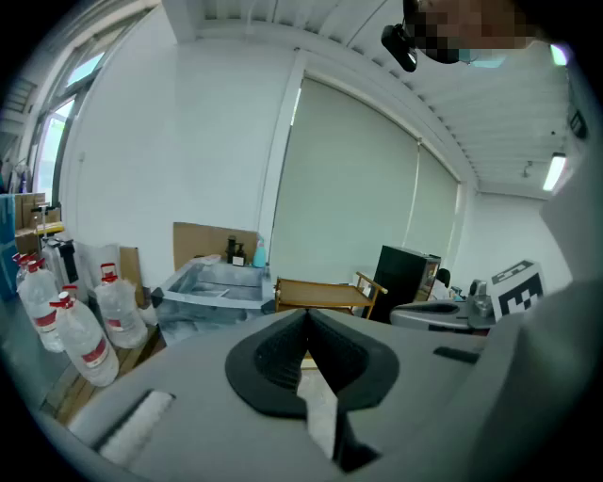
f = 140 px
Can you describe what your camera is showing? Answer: A fisheye view of a white-walled room shows large clear bottles with red caps on the left, a grey basin-like unit, a low brown wooden cart, a dark cabinet and a large pale blind or panel behind them, with black gripper fingers in front.
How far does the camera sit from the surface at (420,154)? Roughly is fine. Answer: 1426 mm
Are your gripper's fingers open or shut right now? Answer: Closed or nearly closed, with the tips together
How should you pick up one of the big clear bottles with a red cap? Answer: Grip it firmly by the neck or handle and lift it slowly upright, since it may be heavy if it's full.
